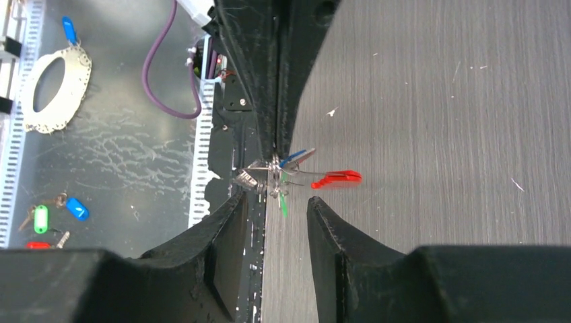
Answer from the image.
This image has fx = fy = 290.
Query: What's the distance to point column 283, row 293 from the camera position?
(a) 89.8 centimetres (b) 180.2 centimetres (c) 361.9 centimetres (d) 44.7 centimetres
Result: d
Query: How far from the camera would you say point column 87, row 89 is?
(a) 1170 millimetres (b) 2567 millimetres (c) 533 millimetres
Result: c
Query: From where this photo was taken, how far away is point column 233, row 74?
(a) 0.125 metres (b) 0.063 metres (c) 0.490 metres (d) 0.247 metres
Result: c
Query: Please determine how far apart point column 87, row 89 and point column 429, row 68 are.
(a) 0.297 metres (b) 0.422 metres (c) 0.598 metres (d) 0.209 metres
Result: c
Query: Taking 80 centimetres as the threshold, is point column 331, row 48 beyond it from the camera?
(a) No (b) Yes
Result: a
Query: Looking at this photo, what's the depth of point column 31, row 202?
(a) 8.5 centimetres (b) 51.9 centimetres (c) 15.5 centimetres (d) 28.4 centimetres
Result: b
